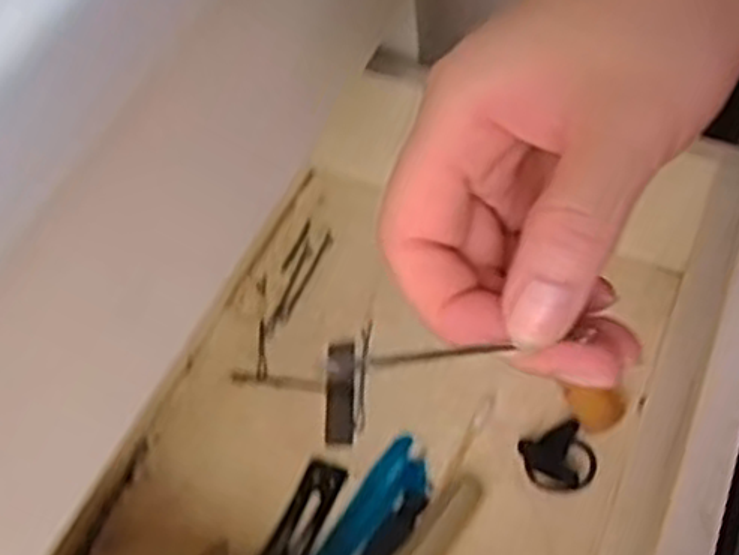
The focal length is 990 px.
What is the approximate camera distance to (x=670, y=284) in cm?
48.3

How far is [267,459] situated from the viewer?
442 millimetres

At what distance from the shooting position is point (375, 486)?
17.03 inches

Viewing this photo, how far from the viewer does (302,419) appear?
45.1 cm

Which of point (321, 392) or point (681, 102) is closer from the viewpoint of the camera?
point (681, 102)

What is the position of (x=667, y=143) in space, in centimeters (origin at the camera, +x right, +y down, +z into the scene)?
(7.1, -3.2, 23.1)

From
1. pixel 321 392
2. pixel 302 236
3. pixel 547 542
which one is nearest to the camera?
pixel 547 542

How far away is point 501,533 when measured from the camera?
413 mm

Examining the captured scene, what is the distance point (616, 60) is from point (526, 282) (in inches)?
2.25

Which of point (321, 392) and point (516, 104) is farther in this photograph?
point (321, 392)

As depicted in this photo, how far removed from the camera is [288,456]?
44.2 centimetres

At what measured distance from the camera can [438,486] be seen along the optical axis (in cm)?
42.6

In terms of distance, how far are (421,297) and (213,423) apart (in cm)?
23.4

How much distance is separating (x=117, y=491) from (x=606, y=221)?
0.944 feet

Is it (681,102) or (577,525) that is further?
(577,525)

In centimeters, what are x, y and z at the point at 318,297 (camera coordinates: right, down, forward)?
(-2.5, 1.0, 49.1)

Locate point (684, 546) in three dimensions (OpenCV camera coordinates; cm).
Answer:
(8.7, 7.5, 26.6)

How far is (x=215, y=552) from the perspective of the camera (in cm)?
41.7

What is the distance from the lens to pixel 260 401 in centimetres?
45.9

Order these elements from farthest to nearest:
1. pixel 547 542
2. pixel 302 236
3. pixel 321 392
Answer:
pixel 302 236 → pixel 321 392 → pixel 547 542

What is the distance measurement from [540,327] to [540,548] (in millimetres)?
203

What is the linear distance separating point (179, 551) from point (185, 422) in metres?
0.06

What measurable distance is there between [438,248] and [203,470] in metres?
0.23
